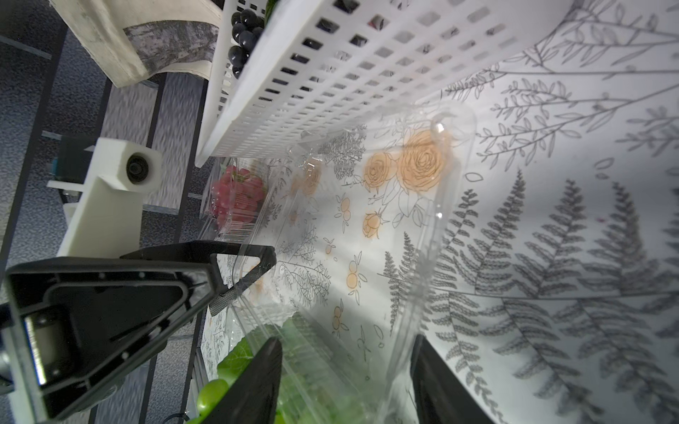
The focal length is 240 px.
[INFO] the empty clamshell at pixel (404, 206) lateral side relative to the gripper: Right
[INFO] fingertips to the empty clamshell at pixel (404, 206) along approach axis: 81 mm
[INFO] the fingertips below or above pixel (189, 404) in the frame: Above
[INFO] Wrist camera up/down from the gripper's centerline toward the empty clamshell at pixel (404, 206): Up
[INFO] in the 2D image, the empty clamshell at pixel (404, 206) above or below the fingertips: Above
